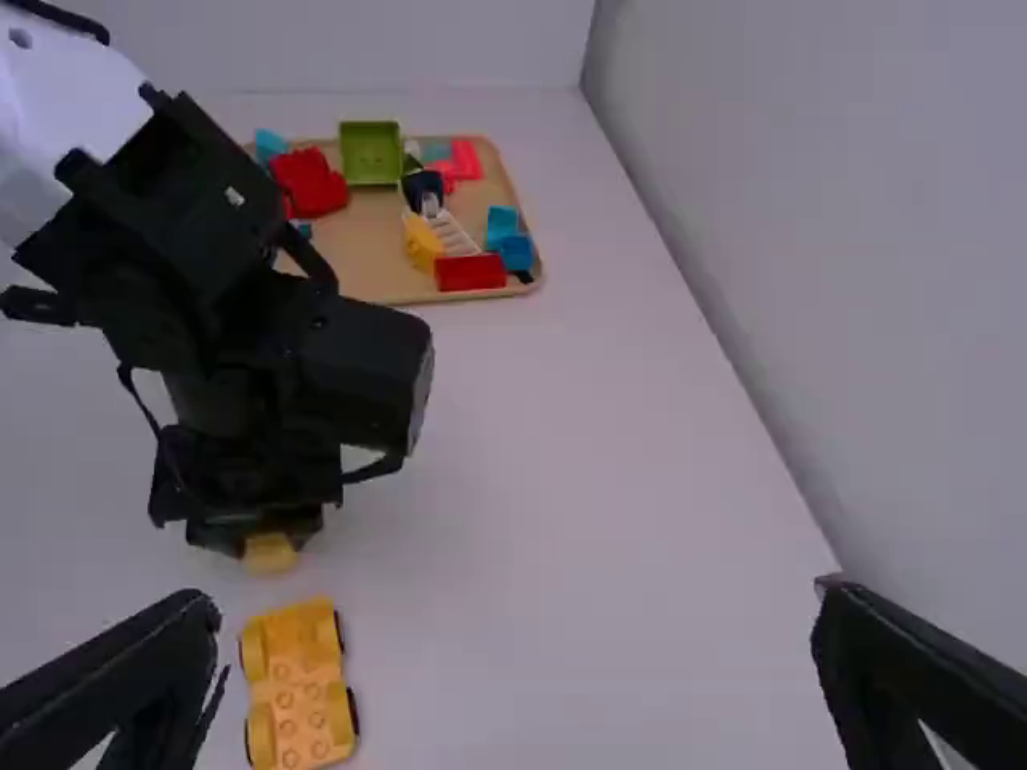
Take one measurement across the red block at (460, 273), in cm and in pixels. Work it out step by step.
Physical size ≈ 6.6 cm
Edge pixels: (435, 275), (504, 270)
Size in the image = √((504 - 435)² + (275 - 270)²) = 69 px
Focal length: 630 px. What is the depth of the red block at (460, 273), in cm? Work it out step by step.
Distance from the camera = focal length × physical size / size in the image = 630 × 6.6 / 69 = 60.3 cm
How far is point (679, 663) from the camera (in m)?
0.430
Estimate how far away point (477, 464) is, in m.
0.504
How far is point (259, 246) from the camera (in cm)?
24.6
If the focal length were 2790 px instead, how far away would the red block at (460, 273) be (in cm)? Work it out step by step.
Distance from the camera = focal length × physical size / size in the image = 2790 × 6.6 / 69 = 266.9 cm
